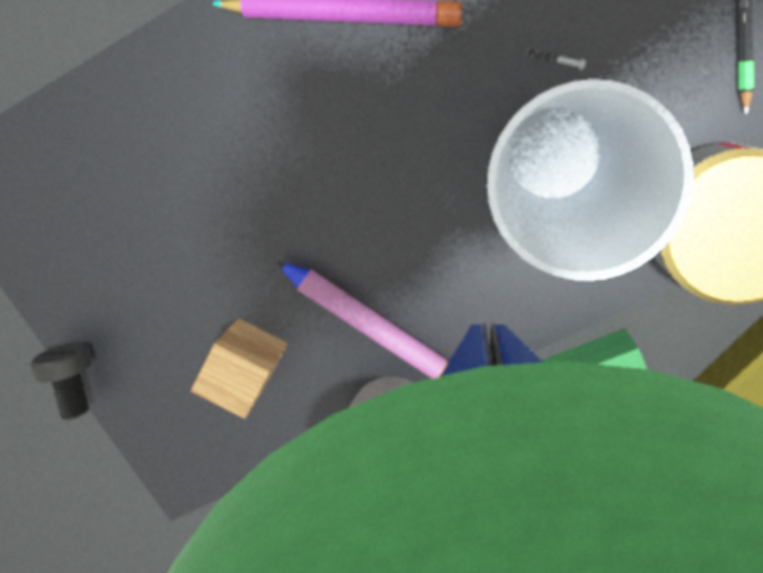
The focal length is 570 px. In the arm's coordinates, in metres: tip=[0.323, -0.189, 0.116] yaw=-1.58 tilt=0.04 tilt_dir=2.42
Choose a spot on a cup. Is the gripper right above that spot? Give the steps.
Cup: pixel (590, 179)
Going straight down, the gripper lands at: (475, 191)
Offset right in the picture ≈ 0.066 m
Offset up in the picture ≈ 0.010 m
Picture right, in the arm's axes = (cos(yaw), sin(yaw)) = (cos(-1.58), sin(-1.58)) = (-0.009, -1.000)
Picture up, in the arm's axes = (-sin(yaw), cos(yaw)) = (1.000, -0.009)
Move = offset right · picture right + offset up · picture up = 0.066 · (-0.009, -1.000) + 0.010 · (1.000, -0.009) = (0.009, -0.066) m
New position = tip + move = (0.323, -0.189) + (0.009, -0.066) = (0.332, -0.255) m
Distance to move = √(0.009² + (-0.066)²) = 0.067 m
Lined up (within 0.02 m)? 0.067 ≥ 0.02, so no
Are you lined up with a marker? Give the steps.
Marker: pixel (366, 319)
Going straight down, the gripper lands at: (475, 191)
Offset right in the picture ≈ -0.062 m
Offset up in the picture ≈ -0.077 m
Picture right, in the arm's axes = (cos(yaw), sin(yaw)) = (cos(-1.58), sin(-1.58)) = (-0.009, -1.000)
Picture up, in the arm's axes = (-sin(yaw), cos(yaw)) = (1.000, -0.009)
Move = offset right · picture right + offset up · picture up = -0.062 · (-0.009, -1.000) + (-0.077) · (1.000, -0.009) = (-0.076, 0.063) m
New position = tip + move = (0.323, -0.189) + (-0.076, 0.063) = (0.247, -0.126) m
Distance to move = √((-0.076)² + 0.063²) = 0.099 m
Lined up (within 0.02 m)? 0.099 ≥ 0.02, so no
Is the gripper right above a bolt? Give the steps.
Bolt: pixel (557, 58)
Going straight down, the gripper lands at: (475, 191)
Offset right in the picture ≈ 0.043 m
Offset up in the picture ≈ 0.075 m
Picture right, in the arm's axes = (cos(yaw), sin(yaw)) = (cos(-1.58), sin(-1.58)) = (-0.009, -1.000)
Picture up, in the arm's axes = (-sin(yaw), cos(yaw)) = (1.000, -0.009)
Move = offset right · picture right + offset up · picture up = 0.043 · (-0.009, -1.000) + 0.075 · (1.000, -0.009) = (0.075, -0.044) m
New position = tip + move = (0.323, -0.189) + (0.075, -0.044) = (0.398, -0.233) m
Distance to move = √(0.075² + (-0.044)²) = 0.087 m
Lined up (within 0.02 m)? 0.087 ≥ 0.02, so no
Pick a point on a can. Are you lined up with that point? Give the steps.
Can: pixel (744, 225)
Going straight down, the gripper lands at: (475, 191)
Offset right in the picture ≈ 0.140 m
Offset up in the picture ≈ -0.008 m
Picture right, in the arm's axes = (cos(yaw), sin(yaw)) = (cos(-1.58), sin(-1.58)) = (-0.009, -1.000)
Picture up, in the arm's axes = (-sin(yaw), cos(yaw)) = (1.000, -0.009)
Move = offset right · picture right + offset up · picture up = 0.140 · (-0.009, -1.000) + (-0.008) · (1.000, -0.009) = (-0.009, -0.140) m
New position = tip + move = (0.323, -0.189) + (-0.009, -0.140) = (0.314, -0.329) m
Distance to move = √((-0.009)² + (-0.140)²) = 0.140 m
Lined up (within 0.02 m)? 0.140 ≥ 0.02, so no
